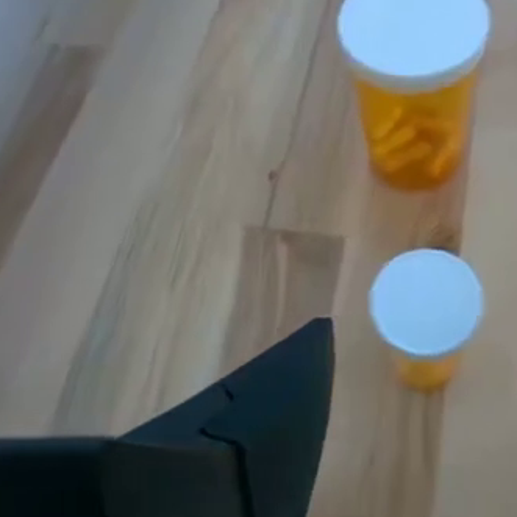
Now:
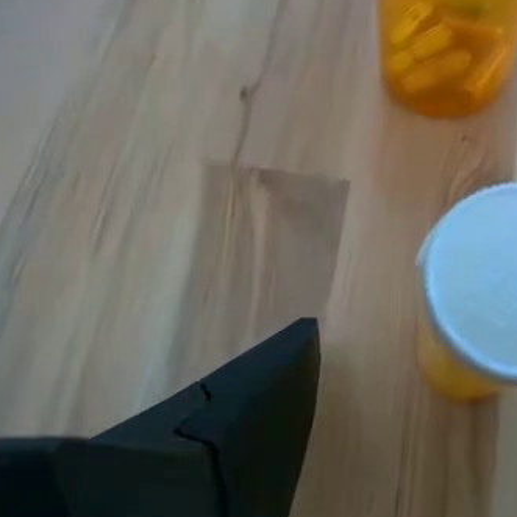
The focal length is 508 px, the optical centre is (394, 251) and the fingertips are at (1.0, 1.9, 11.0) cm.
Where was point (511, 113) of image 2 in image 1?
[462, 183]
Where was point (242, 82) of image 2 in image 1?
[270, 167]
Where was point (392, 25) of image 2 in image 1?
[373, 127]
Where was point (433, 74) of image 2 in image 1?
[404, 159]
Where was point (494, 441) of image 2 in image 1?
[440, 416]
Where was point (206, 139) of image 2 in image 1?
[246, 210]
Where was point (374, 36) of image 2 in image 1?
[361, 134]
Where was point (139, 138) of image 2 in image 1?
[199, 209]
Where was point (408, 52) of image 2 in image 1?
[386, 145]
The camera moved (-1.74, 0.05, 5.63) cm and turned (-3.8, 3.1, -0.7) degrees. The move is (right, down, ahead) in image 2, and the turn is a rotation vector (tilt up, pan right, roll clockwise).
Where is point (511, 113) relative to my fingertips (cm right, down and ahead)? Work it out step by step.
Match in image 1: (462, 183)
Lens distortion: small
With the camera's turn undone = (462, 183) rotated by (3.8, -3.1, 0.7) degrees = (436, 150)
Disparity in x = 436 - 511 = -75 px
Pixels from centre = 436 - 394 = 42 px
Depth = (focal length * move right - pixels from centre * move ahead) / disparity = (508 * (-1.74) - 42 * 5.63) / (-75) = (-883.92 - 236.46) / (-75) = -1120.38 / (-75) = 14.9 cm
Right of the camera = (x - centre x) * depth / focal length = (511 - 394) * 14.9 / 508 = 3.4 cm
Down from the camera = (y - centre y) * depth / focal length = (113 - 251) * 14.9 / 508 = -4.0 cm
From the fingertips = (right, down, depth) - fingertips = (3.4, -4.0, 14.9) - (1.0, 1.9, 11.0) = (2.4, -5.9, 3.9) cm
Would closing now pinch that exact spot? no
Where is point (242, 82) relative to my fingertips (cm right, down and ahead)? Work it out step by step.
Match in image 1: (270, 167)
Lens distortion: small
With the camera's turn undone = (270, 167) rotated by (3.8, -3.1, 0.7) degrees = (240, 129)
Disparity in y = 129 - 82 = 47 px
Pixels from centre = 129 - 251 = -122 px
Depth = (focal length * move down - pixels from centre * move ahead) / disparity = (508 * 0.05 - (-122) * 5.63) / 47 = (25.4 - (-686.86)) / 47 = 712.26 / 47 = 15.2 cm
Right of the camera = (x - centre x) * depth / focal length = (242 - 394) * 15.2 / 508 = -4.5 cm
Down from the camera = (y - centre y) * depth / focal length = (82 - 251) * 15.2 / 508 = -5.1 cm
From the fingertips = (right, down, depth) - fingertips = (-4.5, -5.1, 15.2) - (1.0, 1.9, 11.0) = (-5.5, -7.0, 4.2) cm
Would closing now pinch that exact spot? no
